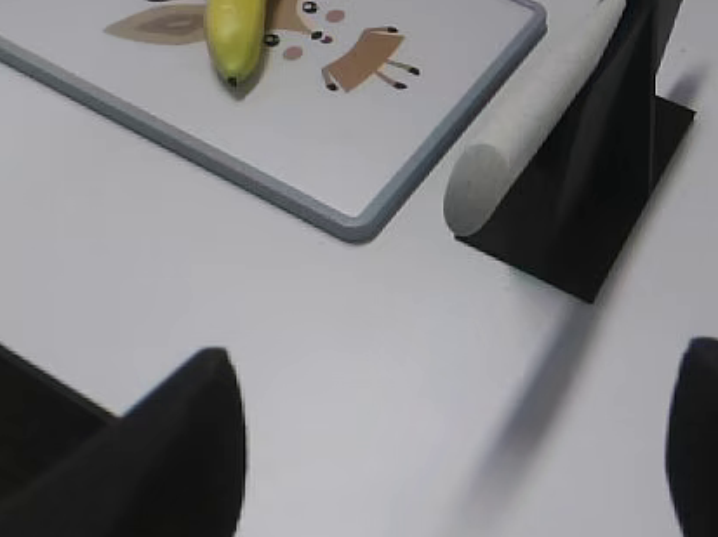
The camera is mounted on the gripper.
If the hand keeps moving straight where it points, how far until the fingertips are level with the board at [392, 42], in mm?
~422 mm.
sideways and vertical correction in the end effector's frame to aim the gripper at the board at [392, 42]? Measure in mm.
35 mm left / 37 mm down.
